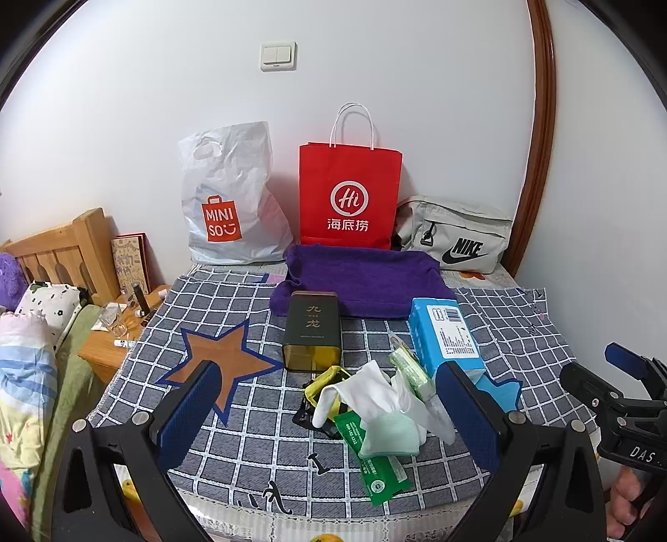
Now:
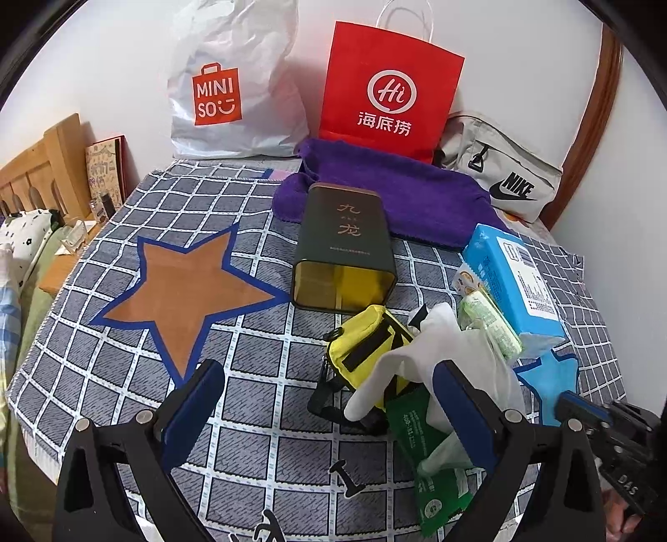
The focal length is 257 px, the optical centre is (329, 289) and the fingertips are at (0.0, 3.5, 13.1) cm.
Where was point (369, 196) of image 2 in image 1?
[329, 296]
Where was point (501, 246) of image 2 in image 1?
[429, 312]
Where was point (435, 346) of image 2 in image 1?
[353, 384]
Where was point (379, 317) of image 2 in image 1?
[334, 372]
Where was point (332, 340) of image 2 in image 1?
[306, 387]
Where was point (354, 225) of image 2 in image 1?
[316, 320]
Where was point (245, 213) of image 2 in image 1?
[252, 311]
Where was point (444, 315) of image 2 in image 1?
[370, 367]
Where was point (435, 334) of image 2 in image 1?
[358, 378]
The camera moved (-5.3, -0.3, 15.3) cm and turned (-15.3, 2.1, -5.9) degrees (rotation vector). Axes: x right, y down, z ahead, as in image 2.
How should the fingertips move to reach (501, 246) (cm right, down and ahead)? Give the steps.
In image 1: (429, 312)
Lens distortion: too large to triangulate
Depth ≈ 25.3 cm
Right of the camera ≈ 20.6 cm
Down from the camera ≈ -5.2 cm
Offset = (right, down, depth) - fingertips = (20.6, -5.2, 25.3) - (0.0, 3.5, 13.1) = (20.6, -8.7, 12.2) cm
Would closing now pinch that exact spot? no
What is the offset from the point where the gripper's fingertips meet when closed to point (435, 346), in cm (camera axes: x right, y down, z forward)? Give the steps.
In image 1: (353, 384)
Lens distortion: too large to triangulate
Depth ≈ 14.3 cm
Right of the camera ≈ 6.4 cm
Down from the camera ≈ 3.4 cm
Offset = (right, down, depth) - fingertips = (6.4, 3.4, 14.3) - (0.0, 3.5, 13.1) = (6.4, -0.1, 1.2) cm
Would closing now pinch that exact spot? no
